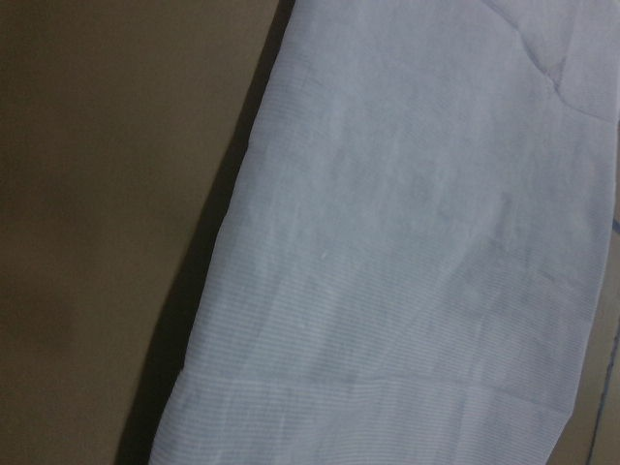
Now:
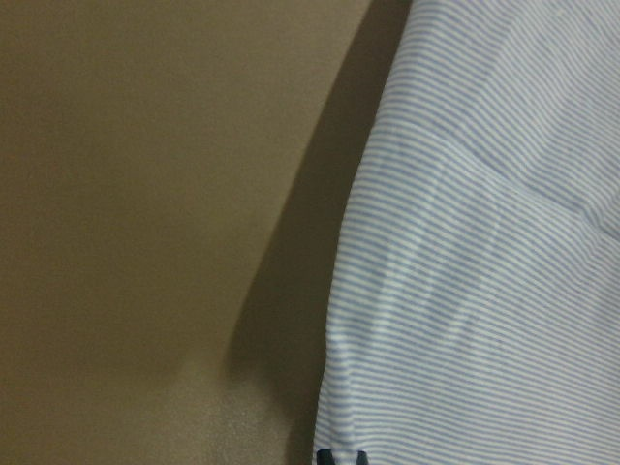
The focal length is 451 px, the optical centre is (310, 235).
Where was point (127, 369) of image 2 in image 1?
out of view
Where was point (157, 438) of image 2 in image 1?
out of view
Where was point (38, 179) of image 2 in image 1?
out of view
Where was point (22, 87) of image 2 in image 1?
out of view
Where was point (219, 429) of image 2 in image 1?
out of view
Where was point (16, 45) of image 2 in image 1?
out of view
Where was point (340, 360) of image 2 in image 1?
out of view
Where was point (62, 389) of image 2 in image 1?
out of view
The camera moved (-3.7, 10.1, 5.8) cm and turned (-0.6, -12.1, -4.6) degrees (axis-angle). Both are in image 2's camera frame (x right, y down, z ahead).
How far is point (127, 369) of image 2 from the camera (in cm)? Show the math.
In image 1: out of view, so can't triangulate
Depth ≈ 14.2 cm
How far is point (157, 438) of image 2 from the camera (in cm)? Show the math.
In image 1: out of view, so can't triangulate
Depth ≈ 14.9 cm
